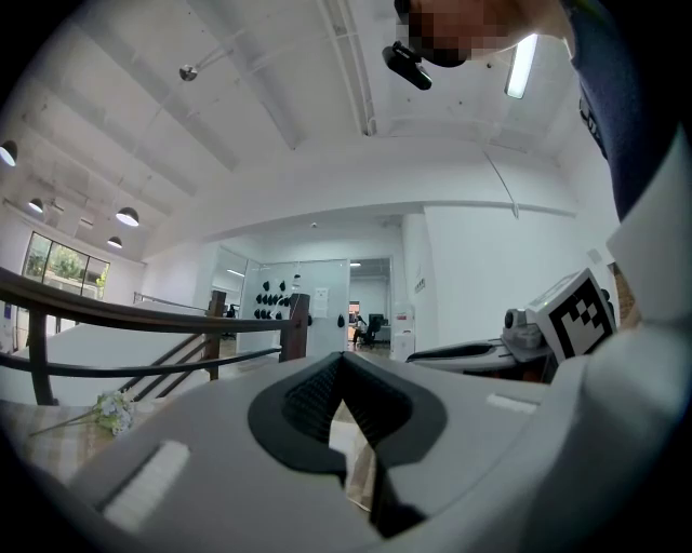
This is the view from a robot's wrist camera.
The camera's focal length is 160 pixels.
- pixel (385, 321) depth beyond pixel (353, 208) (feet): 11.7
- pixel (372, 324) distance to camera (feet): 17.1
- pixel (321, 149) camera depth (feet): 6.4
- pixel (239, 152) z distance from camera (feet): 7.0
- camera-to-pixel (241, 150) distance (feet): 6.9
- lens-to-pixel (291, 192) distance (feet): 6.2
